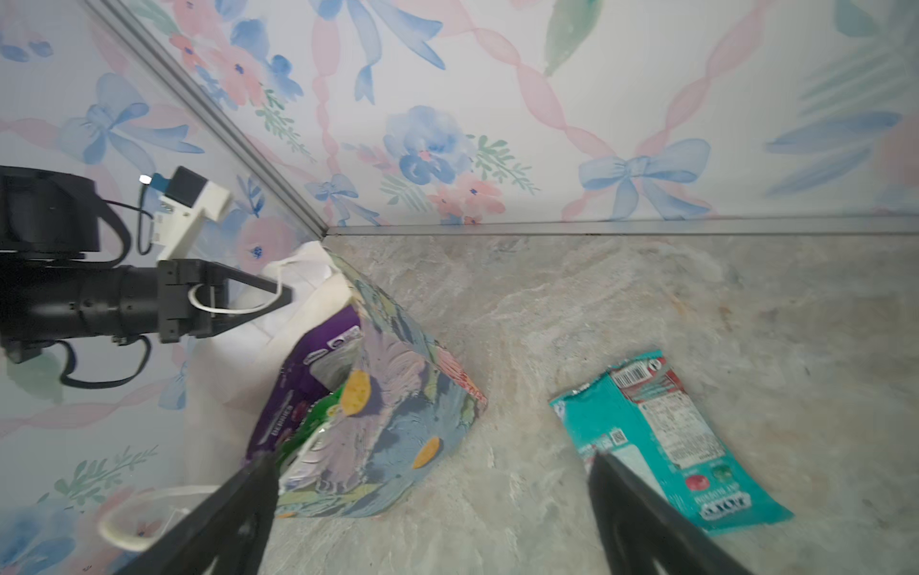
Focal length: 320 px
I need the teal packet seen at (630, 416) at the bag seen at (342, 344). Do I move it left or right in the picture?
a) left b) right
a)
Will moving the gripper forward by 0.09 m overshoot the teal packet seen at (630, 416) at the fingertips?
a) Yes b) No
b)
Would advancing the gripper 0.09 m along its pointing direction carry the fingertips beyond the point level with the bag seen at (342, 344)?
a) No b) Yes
a)
